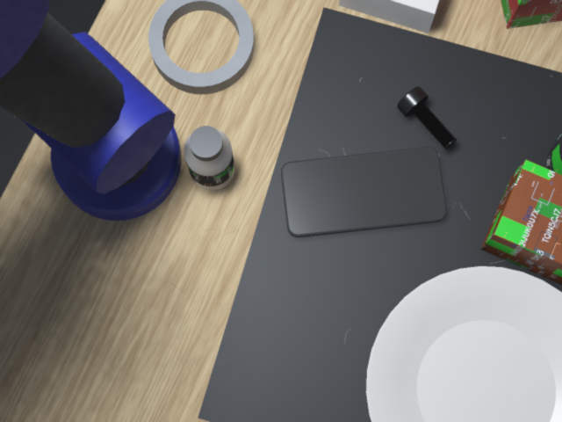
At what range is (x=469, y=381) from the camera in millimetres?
1068

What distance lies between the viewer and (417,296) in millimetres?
1069

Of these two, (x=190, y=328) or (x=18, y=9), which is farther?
(x=190, y=328)

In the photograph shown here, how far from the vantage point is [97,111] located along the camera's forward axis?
86.9cm

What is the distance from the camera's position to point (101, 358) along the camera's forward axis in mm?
1078

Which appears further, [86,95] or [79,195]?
[79,195]

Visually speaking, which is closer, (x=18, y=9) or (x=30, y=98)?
(x=18, y=9)

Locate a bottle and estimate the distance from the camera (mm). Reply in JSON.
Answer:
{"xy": [209, 157], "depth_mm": 1028}

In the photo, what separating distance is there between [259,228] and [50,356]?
234 millimetres

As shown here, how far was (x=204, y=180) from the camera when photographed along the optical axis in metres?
1.079

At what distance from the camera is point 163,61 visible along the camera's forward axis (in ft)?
3.671

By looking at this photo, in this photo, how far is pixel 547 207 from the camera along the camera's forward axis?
3.399 ft

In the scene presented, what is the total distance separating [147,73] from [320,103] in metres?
0.177

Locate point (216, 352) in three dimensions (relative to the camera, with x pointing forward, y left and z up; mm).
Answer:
(1079, 61, -134)

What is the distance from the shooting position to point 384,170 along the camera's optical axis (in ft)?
3.639

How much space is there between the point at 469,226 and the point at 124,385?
14.36 inches

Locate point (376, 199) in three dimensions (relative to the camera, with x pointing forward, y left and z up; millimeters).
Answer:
(1103, -92, 12)

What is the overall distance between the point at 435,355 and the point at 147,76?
1.298ft
